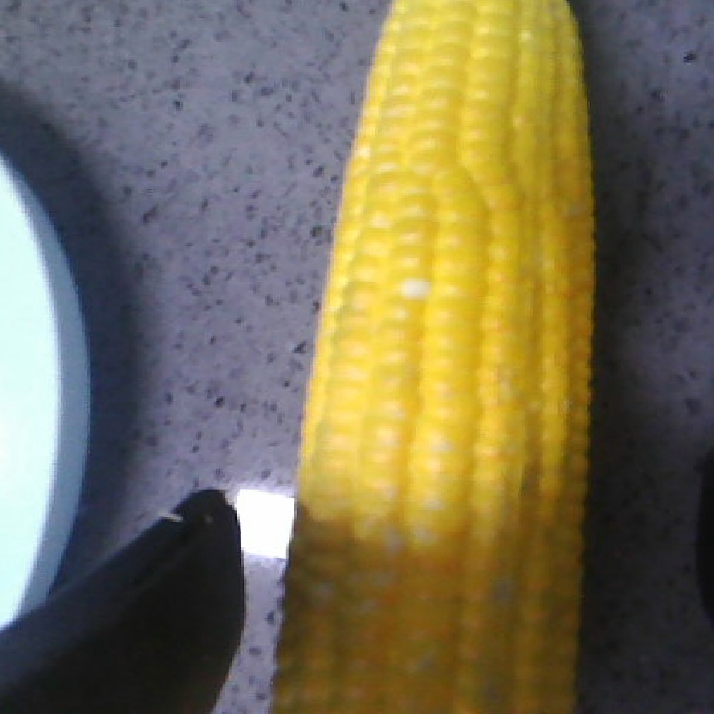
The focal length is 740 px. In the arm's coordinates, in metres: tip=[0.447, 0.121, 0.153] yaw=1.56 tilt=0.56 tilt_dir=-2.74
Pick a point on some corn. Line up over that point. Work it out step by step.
Corn: at (432, 578)
Spot straight below the gripper: (479, 539)
Gap right in the picture ≈ -0.004 m
Gap up in the picture ≈ -0.004 m
Picture right, in the arm's axes = (cos(yaw), sin(yaw)) = (cos(1.56), sin(1.56)) = (0.011, 1.000)
Picture up, in the arm's axes = (-sin(yaw), cos(yaw)) = (-1.000, 0.011)
Move = gap right × picture right + gap up × picture up = -0.004 × (0.011, 1.000) + (-0.004) × (-1.000, 0.011) = (0.004, -0.004) m
New position = tip + move = (0.447, 0.121) + (0.004, -0.004) = (0.451, 0.117) m
Length of the move = √(0.004² + (-0.004)²) = 0.006 m
Lined up already (within 0.02 m)? 0.006 < 0.02, so yes
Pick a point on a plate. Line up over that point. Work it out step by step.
Plate: at (36, 354)
Spot straight below the gripper: (479, 539)
Gap right in the picture ≈ -0.102 m
Gap up in the picture ≈ 0.036 m
Picture right, in the arm's axes = (cos(yaw), sin(yaw)) = (cos(1.56), sin(1.56)) = (0.011, 1.000)
Picture up, in the arm's axes = (-sin(yaw), cos(yaw)) = (-1.000, 0.011)
Move = gap right × picture right + gap up × picture up = -0.102 × (0.011, 1.000) + 0.036 × (-1.000, 0.011) = (-0.037, -0.102) m
New position = tip + move = (0.447, 0.121) + (-0.037, -0.102) = (0.410, 0.019) m
Length of the move = √((-0.037)² + (-0.102)²) = 0.109 m
Lined up already (within 0.02 m)? 0.109 ≥ 0.02, so no
